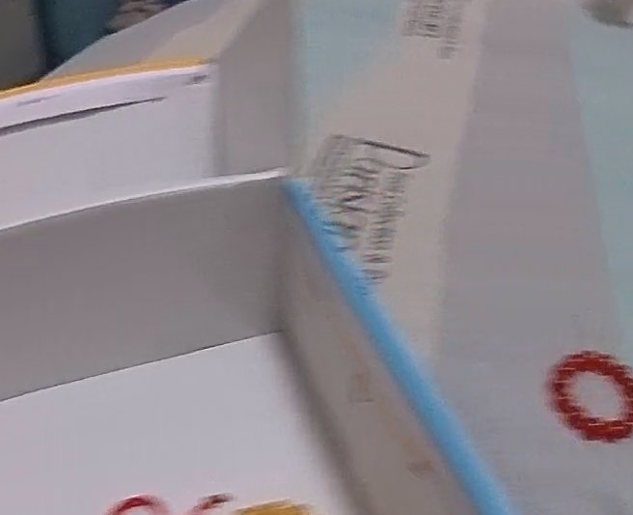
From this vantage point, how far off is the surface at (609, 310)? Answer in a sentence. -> The z-distance from the camera to the surface at (609, 310) is 0.435 m.
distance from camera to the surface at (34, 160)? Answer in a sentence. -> From where the picture was taken, the surface at (34, 160) is about 0.487 m away.
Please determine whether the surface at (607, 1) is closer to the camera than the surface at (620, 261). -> No.
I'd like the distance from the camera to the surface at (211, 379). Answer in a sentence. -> The surface at (211, 379) has a depth from the camera of 0.362 m.
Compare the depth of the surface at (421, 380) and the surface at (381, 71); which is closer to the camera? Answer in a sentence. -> For the surface at (421, 380) versus the surface at (381, 71), closer to the camera is the surface at (421, 380).
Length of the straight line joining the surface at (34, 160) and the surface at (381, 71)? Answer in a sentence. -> Measured point to point, the surface at (34, 160) and the surface at (381, 71) are 0.474 m apart.
